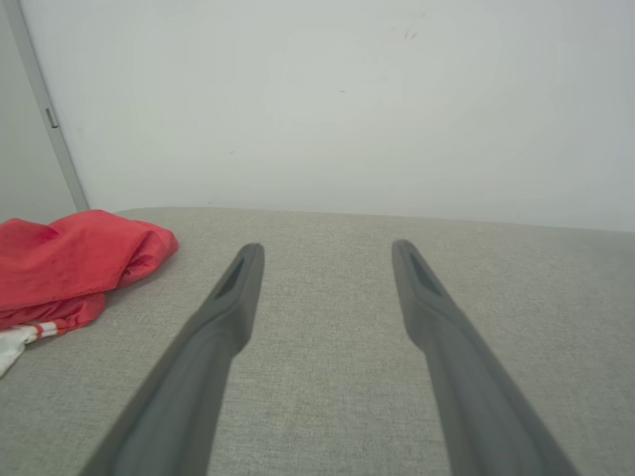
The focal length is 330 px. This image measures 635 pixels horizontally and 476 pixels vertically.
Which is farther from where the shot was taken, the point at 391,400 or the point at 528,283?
the point at 528,283

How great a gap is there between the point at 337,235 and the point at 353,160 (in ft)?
0.81

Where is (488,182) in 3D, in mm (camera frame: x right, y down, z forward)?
(330, -107, 596)

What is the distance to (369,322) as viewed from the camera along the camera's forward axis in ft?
0.91

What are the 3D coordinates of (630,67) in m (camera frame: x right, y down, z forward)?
(0.522, -0.287, 0.468)

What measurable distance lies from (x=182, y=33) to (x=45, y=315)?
48.3 centimetres

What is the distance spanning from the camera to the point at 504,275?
333 mm

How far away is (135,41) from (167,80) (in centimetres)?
7.6

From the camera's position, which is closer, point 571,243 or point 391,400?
point 391,400

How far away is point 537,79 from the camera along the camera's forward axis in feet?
1.64

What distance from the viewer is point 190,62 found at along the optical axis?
55.9 centimetres

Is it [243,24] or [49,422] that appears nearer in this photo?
[49,422]

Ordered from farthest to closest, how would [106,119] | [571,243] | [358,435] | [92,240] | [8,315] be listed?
[106,119] > [571,243] > [92,240] > [8,315] > [358,435]

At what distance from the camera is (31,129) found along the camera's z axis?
0.59 meters

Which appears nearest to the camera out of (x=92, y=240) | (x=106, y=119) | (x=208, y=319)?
(x=208, y=319)

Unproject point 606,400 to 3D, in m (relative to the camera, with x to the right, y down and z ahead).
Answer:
(0.205, 0.117, 0.209)

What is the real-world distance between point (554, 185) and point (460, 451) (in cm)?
69.7

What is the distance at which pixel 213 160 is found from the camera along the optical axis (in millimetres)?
645

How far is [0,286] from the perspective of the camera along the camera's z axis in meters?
0.25

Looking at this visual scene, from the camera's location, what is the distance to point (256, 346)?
0.854 feet

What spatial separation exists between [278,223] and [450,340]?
0.40 m

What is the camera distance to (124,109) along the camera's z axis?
24.19 inches

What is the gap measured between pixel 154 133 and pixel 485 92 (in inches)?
24.08
